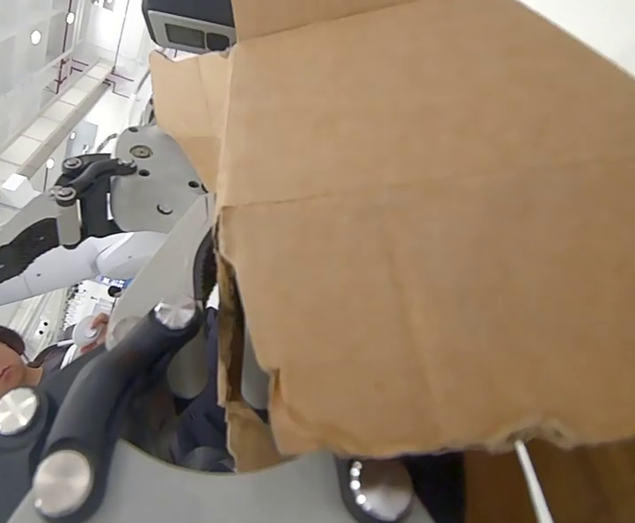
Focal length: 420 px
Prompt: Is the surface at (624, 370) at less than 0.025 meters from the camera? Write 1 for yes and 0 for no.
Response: 0

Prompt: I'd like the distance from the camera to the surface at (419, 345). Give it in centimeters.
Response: about 6.6 centimeters

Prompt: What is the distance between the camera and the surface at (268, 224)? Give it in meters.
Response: about 0.075 meters

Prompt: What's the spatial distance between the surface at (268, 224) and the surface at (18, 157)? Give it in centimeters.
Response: about 678.1 centimeters

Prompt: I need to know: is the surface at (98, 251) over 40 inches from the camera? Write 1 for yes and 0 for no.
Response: 0

